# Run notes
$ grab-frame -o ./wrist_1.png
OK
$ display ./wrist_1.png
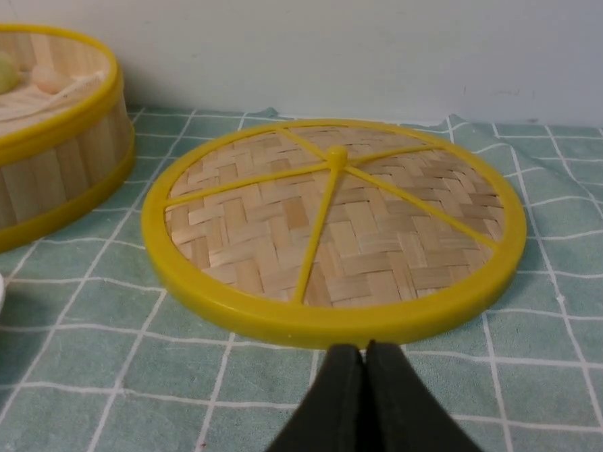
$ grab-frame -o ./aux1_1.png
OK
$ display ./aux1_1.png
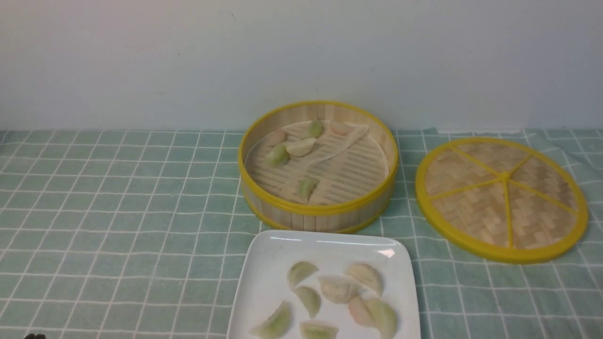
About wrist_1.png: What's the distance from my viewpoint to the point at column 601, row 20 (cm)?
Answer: 49.0 centimetres
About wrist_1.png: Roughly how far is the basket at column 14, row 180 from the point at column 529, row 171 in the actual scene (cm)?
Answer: 36.0 centimetres
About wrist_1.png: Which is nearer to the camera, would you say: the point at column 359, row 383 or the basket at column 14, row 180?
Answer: the point at column 359, row 383
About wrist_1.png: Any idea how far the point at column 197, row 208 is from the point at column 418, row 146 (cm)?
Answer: 17.5 centimetres
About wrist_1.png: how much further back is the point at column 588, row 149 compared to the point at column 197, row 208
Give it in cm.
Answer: 10.0 centimetres
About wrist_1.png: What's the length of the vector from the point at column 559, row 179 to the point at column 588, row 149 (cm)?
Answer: 7.8 centimetres
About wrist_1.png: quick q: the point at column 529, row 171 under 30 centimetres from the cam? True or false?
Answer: false
